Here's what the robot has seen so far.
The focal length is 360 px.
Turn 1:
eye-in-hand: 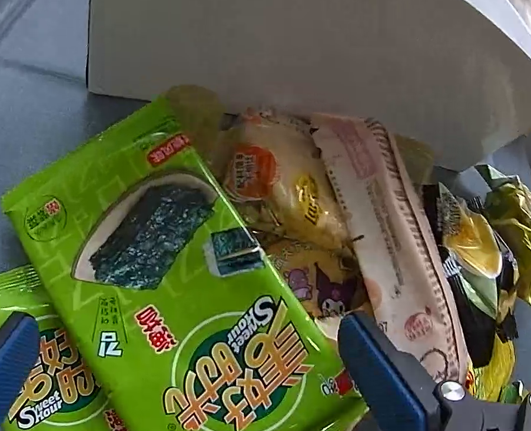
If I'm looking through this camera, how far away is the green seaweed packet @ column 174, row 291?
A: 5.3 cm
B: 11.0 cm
B
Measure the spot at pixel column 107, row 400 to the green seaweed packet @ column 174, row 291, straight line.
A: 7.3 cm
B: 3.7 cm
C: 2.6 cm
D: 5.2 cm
D
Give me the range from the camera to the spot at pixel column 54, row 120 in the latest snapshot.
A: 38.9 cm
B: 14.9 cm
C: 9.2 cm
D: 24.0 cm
B
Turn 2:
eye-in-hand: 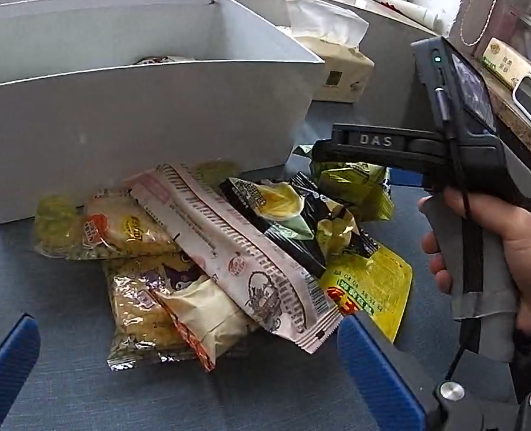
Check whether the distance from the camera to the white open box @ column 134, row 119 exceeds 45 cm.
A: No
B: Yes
A
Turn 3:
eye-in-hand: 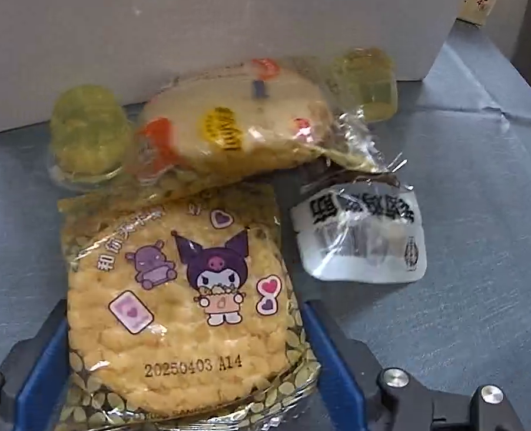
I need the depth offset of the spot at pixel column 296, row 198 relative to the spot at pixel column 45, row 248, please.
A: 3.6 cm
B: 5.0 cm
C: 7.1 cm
A
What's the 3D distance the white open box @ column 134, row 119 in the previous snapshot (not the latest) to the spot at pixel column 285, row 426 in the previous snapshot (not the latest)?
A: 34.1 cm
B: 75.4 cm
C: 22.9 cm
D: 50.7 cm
C
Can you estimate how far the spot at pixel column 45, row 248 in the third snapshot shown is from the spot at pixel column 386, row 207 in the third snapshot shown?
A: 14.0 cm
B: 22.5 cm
A
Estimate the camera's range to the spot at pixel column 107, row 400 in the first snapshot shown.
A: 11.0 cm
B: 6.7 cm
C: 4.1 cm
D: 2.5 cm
A
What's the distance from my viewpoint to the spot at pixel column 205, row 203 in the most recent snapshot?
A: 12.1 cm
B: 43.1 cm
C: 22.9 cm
A
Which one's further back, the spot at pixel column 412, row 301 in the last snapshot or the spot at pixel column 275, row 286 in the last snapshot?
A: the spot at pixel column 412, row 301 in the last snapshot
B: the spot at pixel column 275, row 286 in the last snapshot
A
